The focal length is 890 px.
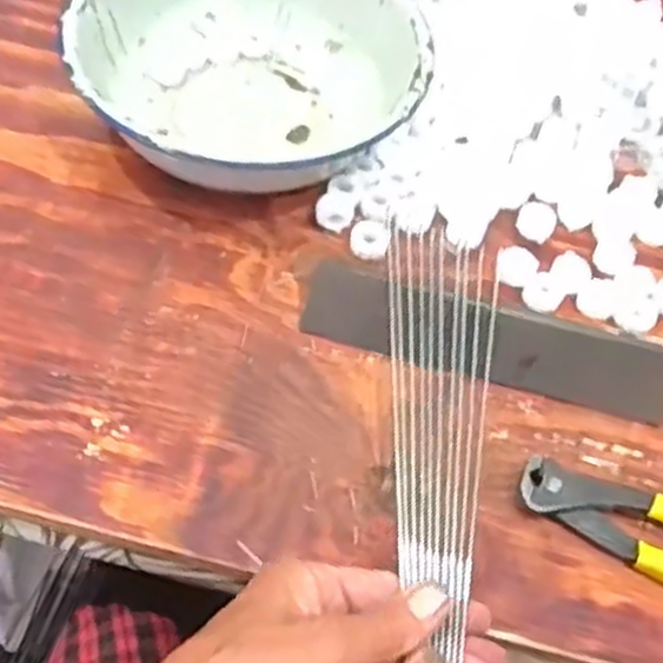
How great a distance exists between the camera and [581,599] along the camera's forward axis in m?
0.413

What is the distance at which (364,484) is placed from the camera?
1.423ft

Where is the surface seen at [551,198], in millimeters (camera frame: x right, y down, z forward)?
(133, -81, 549)

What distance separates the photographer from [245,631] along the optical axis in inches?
13.22

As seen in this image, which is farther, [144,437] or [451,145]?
[451,145]

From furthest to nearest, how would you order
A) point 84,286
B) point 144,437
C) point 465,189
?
point 465,189
point 84,286
point 144,437

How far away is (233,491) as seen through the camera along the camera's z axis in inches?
16.60

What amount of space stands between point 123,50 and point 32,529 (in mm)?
307

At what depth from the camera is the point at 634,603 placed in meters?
0.416

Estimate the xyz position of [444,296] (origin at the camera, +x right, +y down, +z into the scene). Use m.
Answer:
(0.058, -0.018, 0.466)

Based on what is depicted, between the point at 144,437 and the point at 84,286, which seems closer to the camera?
the point at 144,437

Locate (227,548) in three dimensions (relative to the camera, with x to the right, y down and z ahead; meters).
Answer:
(-0.048, 0.100, 0.403)

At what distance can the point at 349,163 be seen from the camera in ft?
1.755

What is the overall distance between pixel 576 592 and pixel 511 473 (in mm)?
65

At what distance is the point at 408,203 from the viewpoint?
21.16 inches

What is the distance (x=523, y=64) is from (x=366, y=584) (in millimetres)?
367

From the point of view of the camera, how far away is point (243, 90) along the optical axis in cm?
58.5

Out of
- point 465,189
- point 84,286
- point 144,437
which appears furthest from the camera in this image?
point 465,189

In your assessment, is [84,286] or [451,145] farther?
[451,145]

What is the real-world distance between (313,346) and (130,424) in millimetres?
105

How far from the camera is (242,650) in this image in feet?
1.064

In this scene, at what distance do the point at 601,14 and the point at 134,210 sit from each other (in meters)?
0.338

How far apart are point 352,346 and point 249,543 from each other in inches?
4.89
